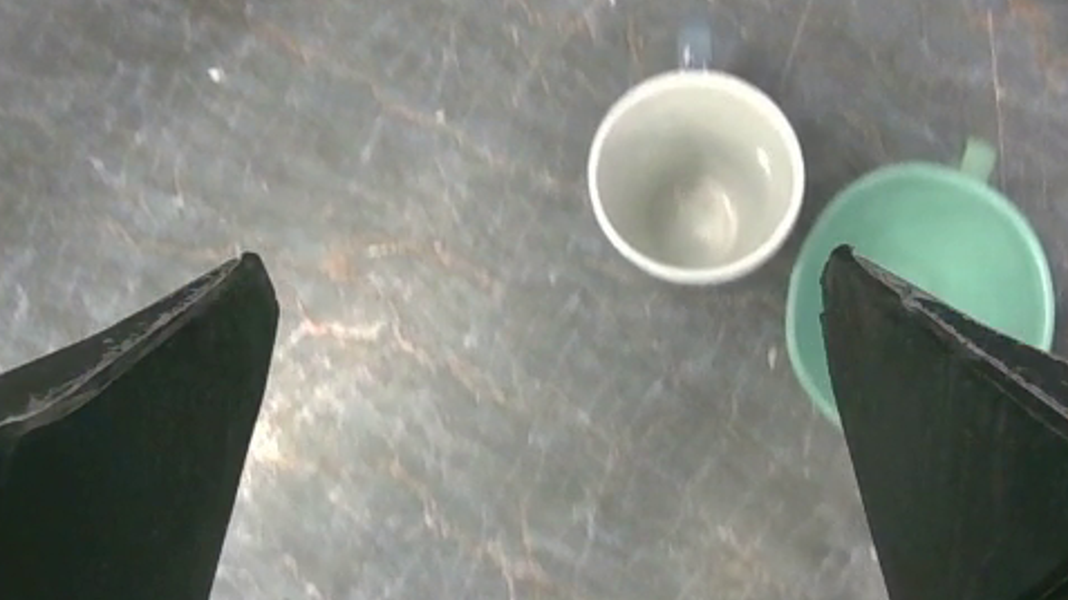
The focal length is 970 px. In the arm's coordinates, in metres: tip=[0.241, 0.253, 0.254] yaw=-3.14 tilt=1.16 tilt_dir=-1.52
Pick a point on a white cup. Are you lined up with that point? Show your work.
White cup: pixel (695, 164)
Where the gripper would land if lowered straight down: (611, 374)
Offset right in the image: about 0.034 m
Offset up in the image: about 0.077 m
Image right, in the arm's axes = (cos(yaw), sin(yaw)) = (cos(-3.14), sin(-3.14)) = (-1.000, -0.002)
Image up, in the arm's axes = (-sin(yaw), cos(yaw)) = (0.002, -1.000)
Move = offset right * image right + offset up * image up = 0.034 * (-1.000, -0.002) + 0.077 * (0.002, -1.000) = (-0.034, -0.077) m
Target = tip + move = (0.241, 0.253) + (-0.034, -0.077) = (0.207, 0.176) m
Distance to move = sqrt((-0.034)^2 + (-0.077)^2) = 0.084 m
Lined up (within 0.02 m)? 0.084 >= 0.02, so no
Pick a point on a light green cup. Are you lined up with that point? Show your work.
Light green cup: pixel (919, 216)
Where the gripper would land if lowered straight down: (611, 374)
Offset right in the image: about 0.113 m
Offset up in the image: about 0.054 m
Image right, in the arm's axes = (cos(yaw), sin(yaw)) = (cos(-3.14), sin(-3.14)) = (-1.000, -0.002)
Image up, in the arm's axes = (-sin(yaw), cos(yaw)) = (0.002, -1.000)
Move = offset right * image right + offset up * image up = 0.113 * (-1.000, -0.002) + 0.054 * (0.002, -1.000) = (-0.113, -0.054) m
Target = tip + move = (0.241, 0.253) + (-0.113, -0.054) = (0.128, 0.199) m
Distance to move = sqrt((-0.113)^2 + (-0.054)^2) = 0.125 m
Lined up (within 0.02 m)? 0.125 >= 0.02, so no
